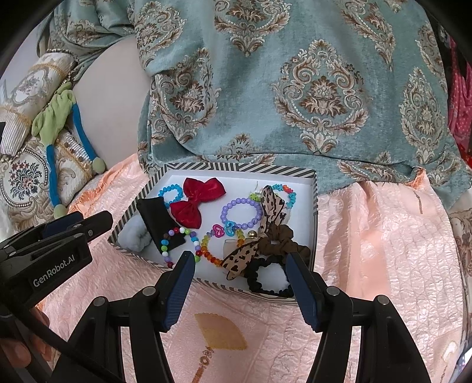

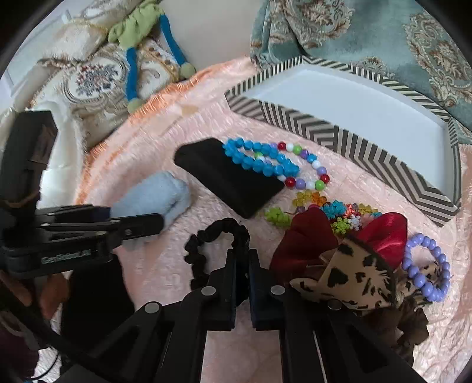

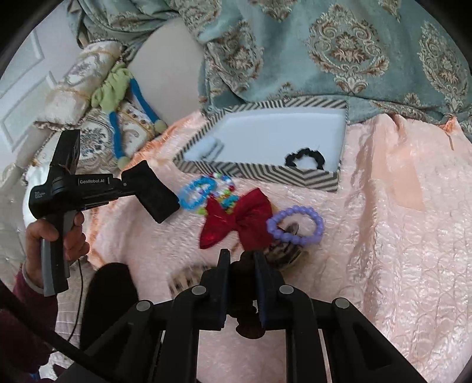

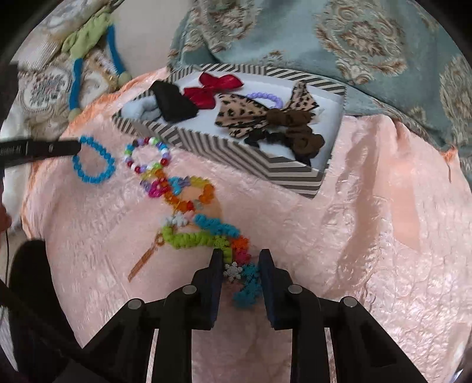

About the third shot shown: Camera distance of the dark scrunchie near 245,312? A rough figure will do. About 0.09 m
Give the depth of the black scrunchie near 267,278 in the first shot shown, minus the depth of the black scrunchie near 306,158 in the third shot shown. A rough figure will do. -0.04 m
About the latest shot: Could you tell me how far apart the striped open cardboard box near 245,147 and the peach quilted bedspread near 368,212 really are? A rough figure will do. About 0.11 m
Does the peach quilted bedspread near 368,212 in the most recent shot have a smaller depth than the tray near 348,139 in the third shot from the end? Yes
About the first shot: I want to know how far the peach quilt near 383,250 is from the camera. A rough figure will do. About 0.21 m
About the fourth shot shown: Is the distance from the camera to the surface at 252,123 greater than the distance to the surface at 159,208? Yes
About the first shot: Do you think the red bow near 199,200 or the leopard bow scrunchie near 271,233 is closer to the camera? The leopard bow scrunchie
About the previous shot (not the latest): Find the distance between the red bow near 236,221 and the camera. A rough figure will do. About 0.22 m
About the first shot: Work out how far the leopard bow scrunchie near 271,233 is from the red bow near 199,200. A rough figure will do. About 0.15 m
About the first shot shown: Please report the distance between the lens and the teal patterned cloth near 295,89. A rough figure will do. About 0.29 m
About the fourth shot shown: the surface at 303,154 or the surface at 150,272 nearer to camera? The surface at 150,272
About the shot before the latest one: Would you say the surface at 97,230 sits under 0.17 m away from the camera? No
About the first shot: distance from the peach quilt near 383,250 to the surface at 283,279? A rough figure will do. About 0.17 m
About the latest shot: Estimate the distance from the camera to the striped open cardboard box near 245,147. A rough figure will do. About 0.14 m
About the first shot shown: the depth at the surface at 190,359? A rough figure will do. About 0.15 m
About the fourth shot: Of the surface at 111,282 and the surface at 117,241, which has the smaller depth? The surface at 111,282
